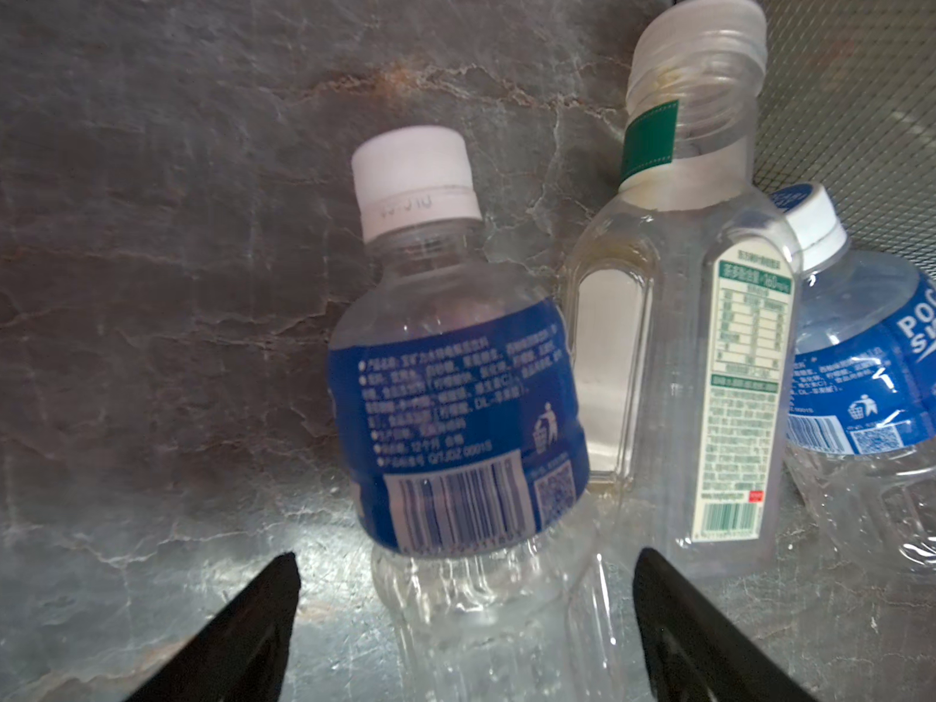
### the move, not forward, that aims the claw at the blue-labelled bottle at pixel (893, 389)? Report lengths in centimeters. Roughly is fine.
The offset is 14 centimeters to the right and 2 centimeters up.

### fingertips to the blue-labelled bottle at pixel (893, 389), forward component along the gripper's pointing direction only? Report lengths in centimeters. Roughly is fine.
The blue-labelled bottle at pixel (893, 389) is 5 centimeters ahead.

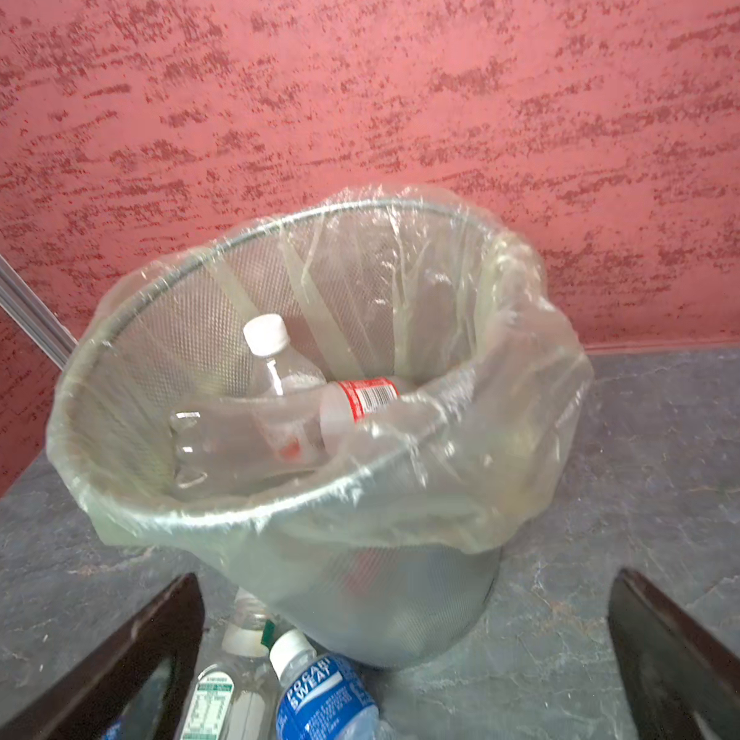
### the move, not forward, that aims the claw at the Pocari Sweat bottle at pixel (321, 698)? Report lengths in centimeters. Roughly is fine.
The offset is 5 centimeters to the left and 24 centimeters down.

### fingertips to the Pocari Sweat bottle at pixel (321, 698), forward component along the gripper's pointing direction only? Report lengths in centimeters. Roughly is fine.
The Pocari Sweat bottle at pixel (321, 698) is 10 centimeters ahead.

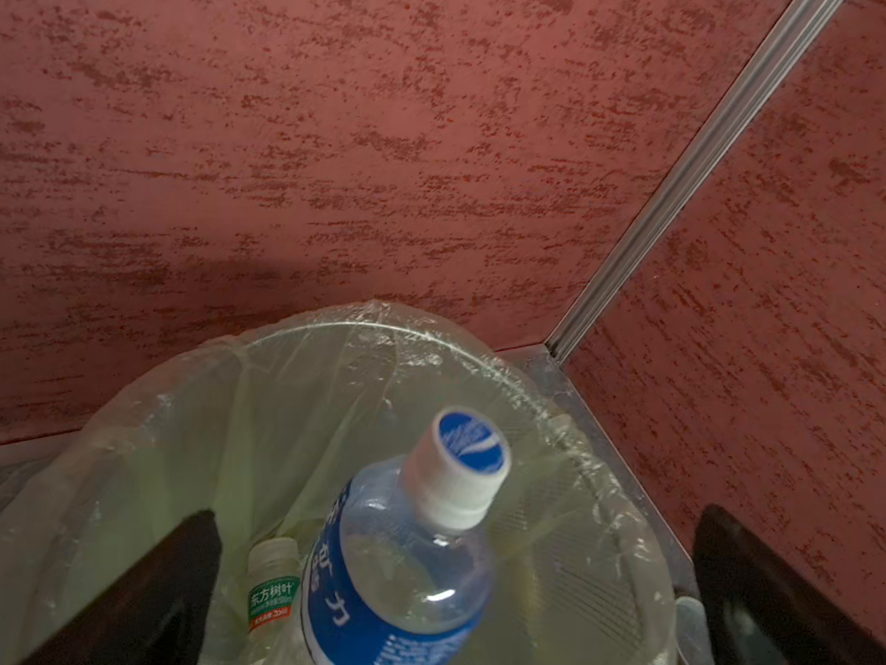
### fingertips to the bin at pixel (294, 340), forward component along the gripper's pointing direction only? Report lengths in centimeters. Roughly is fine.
The bin at pixel (294, 340) is 17 centimeters ahead.

